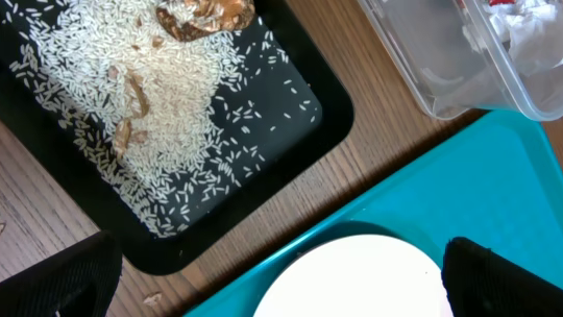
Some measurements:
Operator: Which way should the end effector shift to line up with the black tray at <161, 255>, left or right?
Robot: left
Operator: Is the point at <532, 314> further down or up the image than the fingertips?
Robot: down
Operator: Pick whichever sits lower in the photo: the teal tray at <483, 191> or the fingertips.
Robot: the fingertips
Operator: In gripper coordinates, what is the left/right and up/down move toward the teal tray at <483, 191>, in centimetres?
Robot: right 18.9, down 11.9
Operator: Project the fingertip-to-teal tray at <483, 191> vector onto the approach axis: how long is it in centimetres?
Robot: 19.0
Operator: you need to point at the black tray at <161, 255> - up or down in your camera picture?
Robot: down
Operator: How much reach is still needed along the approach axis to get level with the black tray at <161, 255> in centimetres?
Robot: 10.6
